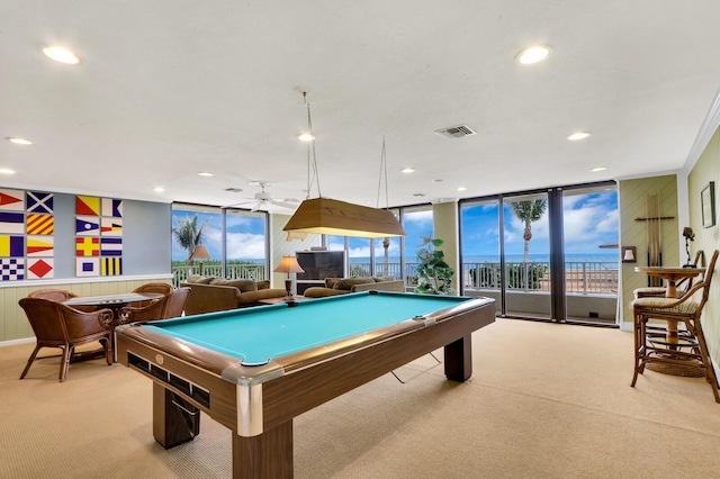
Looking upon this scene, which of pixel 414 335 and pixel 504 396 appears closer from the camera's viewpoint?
pixel 414 335

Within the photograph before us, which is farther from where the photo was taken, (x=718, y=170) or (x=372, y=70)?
(x=718, y=170)

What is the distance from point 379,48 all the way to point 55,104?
94.6 inches

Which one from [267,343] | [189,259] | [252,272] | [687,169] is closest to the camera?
[267,343]

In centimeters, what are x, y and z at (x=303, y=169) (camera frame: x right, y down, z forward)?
(-75, -93, 473)

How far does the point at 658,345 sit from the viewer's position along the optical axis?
14.5 feet

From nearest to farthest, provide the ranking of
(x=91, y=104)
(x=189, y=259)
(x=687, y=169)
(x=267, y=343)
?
(x=267, y=343) < (x=91, y=104) < (x=687, y=169) < (x=189, y=259)

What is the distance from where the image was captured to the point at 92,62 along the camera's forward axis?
2062mm

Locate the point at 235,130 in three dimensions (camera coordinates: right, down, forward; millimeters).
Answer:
(-1132, -989, 3268)

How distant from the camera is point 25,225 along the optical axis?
5418 millimetres

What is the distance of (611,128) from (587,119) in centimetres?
45

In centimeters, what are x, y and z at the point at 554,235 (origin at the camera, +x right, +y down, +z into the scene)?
(340, -7, 629)

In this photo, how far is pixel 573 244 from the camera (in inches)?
266

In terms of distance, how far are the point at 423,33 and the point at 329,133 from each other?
1.61 m

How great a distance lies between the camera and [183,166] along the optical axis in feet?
14.9

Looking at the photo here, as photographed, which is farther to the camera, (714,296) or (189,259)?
(189,259)

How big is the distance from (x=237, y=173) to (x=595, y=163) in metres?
4.77

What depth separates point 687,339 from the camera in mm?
3375

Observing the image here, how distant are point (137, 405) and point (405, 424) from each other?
2.19m

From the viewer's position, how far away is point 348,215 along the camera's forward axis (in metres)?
3.12

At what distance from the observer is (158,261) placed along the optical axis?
684 centimetres

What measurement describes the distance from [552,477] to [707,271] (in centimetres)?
239

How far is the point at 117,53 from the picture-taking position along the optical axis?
1.98 metres
